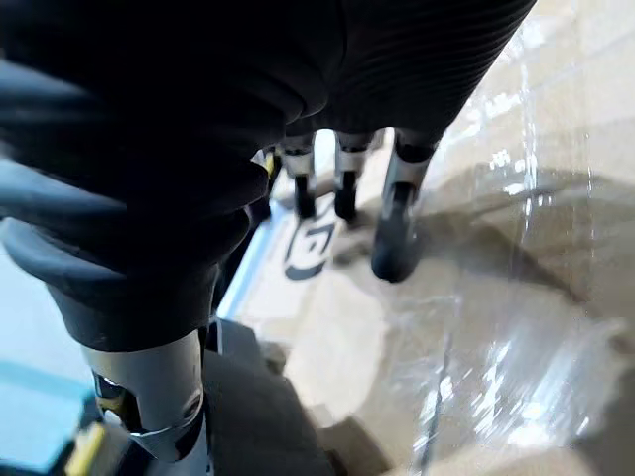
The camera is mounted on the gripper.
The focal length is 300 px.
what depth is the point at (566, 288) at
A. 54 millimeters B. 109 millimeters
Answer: B. 109 millimeters
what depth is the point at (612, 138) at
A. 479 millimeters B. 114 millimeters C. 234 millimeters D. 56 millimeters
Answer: B. 114 millimeters
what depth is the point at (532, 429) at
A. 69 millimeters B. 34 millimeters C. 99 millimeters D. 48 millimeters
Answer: C. 99 millimeters
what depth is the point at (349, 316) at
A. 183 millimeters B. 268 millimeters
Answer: A. 183 millimeters
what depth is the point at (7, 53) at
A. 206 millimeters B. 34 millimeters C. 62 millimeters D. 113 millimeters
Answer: B. 34 millimeters
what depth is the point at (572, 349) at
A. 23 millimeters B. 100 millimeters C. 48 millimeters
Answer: B. 100 millimeters
